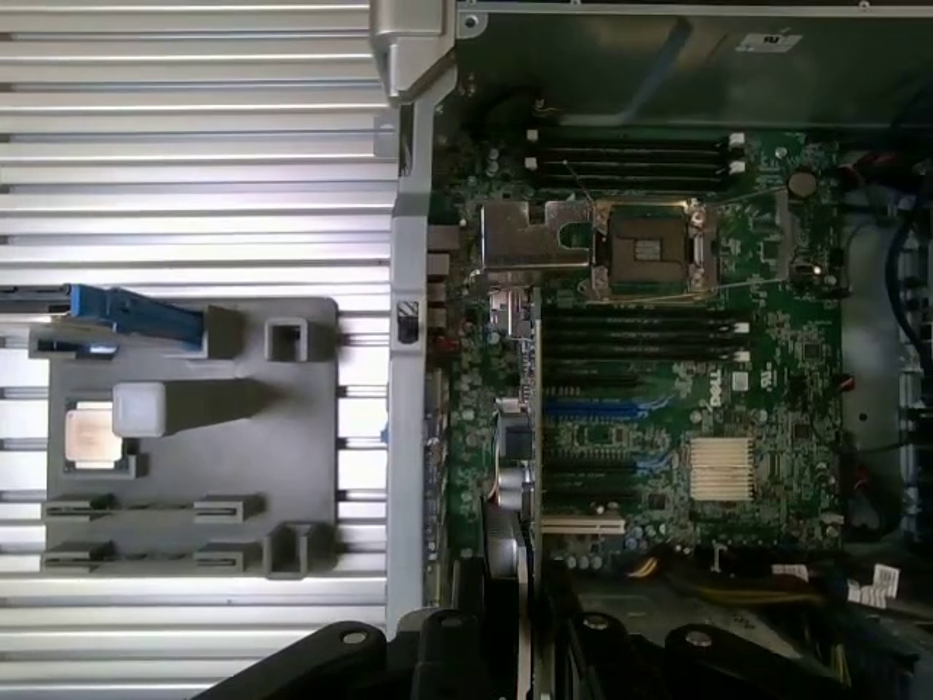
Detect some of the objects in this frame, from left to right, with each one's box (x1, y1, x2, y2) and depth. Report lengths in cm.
1. gray plastic tray: [44, 299, 338, 576], 42.8 cm
2. cpu processor chip: [64, 401, 124, 470], 41.4 cm
3. blue plastic part: [70, 284, 204, 349], 30.5 cm
4. white plastic block: [112, 382, 168, 438], 29.1 cm
5. green computer motherboard: [434, 133, 843, 572], 40.9 cm
6. blue plastic part: [542, 397, 671, 420], 41.5 cm

